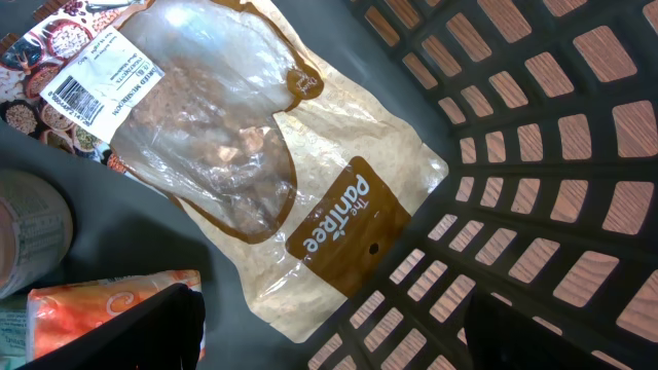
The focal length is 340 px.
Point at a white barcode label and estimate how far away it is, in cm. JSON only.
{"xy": [106, 80], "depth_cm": 16.5}
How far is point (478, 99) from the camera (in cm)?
18.5
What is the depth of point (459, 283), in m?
0.17
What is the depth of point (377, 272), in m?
0.22
